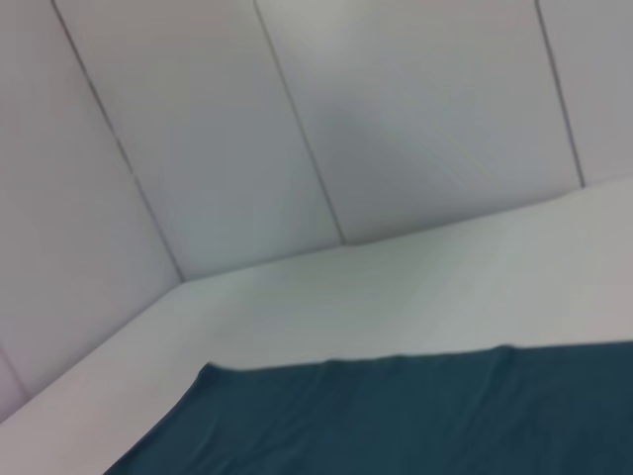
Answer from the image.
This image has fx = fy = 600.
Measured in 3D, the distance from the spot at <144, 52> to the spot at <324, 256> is 48.3 cm.
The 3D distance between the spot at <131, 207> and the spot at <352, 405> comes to 77.9 cm.
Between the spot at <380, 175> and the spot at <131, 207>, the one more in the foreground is the spot at <380, 175>.
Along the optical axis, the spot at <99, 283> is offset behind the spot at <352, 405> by 53.7 cm.
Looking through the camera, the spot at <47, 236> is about 102.2 cm away.
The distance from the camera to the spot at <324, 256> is 104.5 cm.
